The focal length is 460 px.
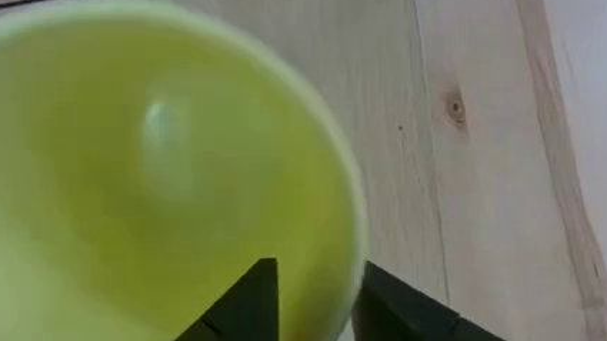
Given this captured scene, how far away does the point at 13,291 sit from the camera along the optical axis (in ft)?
0.364

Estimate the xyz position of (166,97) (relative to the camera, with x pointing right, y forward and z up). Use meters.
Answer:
(-0.040, 0.136, 0.021)

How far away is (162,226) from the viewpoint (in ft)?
0.468

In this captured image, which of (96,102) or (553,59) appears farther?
(553,59)

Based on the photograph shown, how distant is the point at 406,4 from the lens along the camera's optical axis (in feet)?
0.576

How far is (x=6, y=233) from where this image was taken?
0.114m

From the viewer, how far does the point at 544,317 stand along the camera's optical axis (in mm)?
226

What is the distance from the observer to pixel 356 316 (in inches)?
3.97

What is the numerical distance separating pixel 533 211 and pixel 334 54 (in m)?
0.125

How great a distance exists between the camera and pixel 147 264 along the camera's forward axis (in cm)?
13.6

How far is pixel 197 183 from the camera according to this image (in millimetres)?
145

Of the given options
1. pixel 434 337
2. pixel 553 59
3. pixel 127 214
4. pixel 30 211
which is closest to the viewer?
pixel 434 337

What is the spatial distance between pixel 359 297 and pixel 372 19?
0.114m

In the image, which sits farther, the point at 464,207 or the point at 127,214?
the point at 464,207

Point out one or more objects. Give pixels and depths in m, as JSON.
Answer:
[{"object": "yellow mug", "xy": [112, 189], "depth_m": 0.138}]

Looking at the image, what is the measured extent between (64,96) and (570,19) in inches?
8.46

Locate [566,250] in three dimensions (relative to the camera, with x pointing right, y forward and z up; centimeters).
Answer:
(12.5, 22.4, -3.8)

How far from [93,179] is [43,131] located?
0.068 ft
